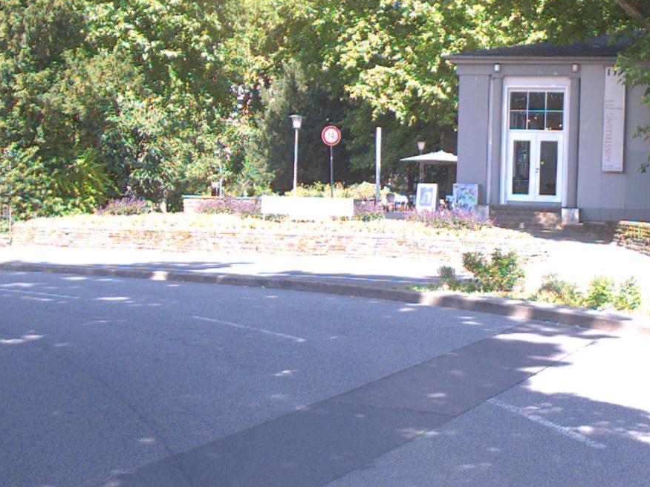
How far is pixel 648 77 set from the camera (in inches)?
1195

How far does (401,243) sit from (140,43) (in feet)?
49.3

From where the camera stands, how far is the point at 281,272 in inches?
868

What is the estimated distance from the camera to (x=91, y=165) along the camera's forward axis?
3506 centimetres

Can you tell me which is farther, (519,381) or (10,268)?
(10,268)

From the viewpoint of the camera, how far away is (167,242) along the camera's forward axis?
96.0 ft

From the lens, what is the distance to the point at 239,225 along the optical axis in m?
28.7

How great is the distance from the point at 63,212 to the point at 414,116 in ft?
127

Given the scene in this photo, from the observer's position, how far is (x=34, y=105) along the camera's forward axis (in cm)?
3209

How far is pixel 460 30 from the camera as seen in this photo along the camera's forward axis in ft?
190

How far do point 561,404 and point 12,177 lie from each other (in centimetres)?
2508

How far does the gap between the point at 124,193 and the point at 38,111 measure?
4986 mm

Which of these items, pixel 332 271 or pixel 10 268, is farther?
pixel 10 268

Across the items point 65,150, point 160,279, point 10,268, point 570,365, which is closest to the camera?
point 570,365

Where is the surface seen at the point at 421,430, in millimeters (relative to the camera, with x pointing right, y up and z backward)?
(665, -1223, -8248)

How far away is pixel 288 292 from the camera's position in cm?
1924

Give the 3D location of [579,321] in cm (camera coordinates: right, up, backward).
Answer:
(311, -92, -1454)

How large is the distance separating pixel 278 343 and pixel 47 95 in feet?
67.9

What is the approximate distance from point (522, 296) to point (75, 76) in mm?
19983

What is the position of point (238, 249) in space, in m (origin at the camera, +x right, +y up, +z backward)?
(-2.00, -0.14, -28.21)

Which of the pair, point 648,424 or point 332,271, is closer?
point 648,424

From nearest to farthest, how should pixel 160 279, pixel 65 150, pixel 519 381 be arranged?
pixel 519 381 → pixel 160 279 → pixel 65 150

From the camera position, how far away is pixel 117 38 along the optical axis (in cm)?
3772
